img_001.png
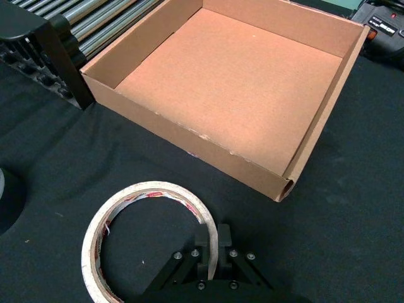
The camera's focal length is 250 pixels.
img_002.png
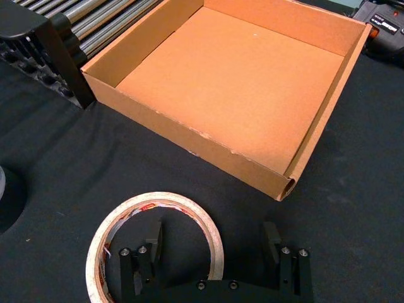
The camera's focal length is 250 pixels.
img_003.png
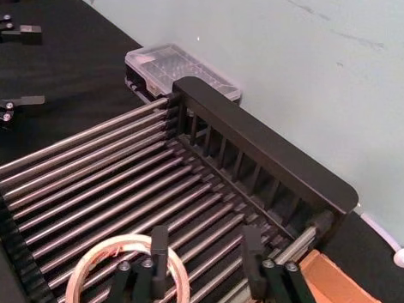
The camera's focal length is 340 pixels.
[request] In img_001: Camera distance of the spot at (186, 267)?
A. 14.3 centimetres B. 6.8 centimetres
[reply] A
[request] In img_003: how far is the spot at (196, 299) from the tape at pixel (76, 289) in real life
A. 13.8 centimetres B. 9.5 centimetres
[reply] B
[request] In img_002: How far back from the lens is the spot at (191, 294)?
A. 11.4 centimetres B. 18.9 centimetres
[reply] A
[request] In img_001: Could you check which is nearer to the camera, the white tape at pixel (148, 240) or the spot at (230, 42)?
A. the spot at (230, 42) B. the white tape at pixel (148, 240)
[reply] B
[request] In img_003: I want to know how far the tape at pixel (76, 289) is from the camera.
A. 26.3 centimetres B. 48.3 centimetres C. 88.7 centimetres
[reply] A
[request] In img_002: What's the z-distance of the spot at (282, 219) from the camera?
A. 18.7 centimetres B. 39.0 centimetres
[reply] A
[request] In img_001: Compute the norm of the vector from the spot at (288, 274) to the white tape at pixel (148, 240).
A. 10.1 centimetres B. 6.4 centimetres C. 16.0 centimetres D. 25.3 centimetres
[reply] A
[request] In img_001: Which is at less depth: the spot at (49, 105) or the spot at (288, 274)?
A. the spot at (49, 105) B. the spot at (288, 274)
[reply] B
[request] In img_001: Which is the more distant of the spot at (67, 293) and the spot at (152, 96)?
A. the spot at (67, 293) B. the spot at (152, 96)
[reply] B
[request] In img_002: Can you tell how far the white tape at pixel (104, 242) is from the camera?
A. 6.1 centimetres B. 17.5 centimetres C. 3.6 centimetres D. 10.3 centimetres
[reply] B
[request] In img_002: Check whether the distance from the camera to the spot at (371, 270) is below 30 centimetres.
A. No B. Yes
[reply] B
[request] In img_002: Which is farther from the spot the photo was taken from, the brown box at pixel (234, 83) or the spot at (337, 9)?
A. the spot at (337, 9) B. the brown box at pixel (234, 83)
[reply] A
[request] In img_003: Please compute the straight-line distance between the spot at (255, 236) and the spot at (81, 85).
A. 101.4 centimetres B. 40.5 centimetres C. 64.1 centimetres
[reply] B
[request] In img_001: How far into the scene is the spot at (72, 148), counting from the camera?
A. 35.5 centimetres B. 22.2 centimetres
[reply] B
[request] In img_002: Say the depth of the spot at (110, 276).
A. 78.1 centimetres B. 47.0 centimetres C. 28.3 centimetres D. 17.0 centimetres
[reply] D
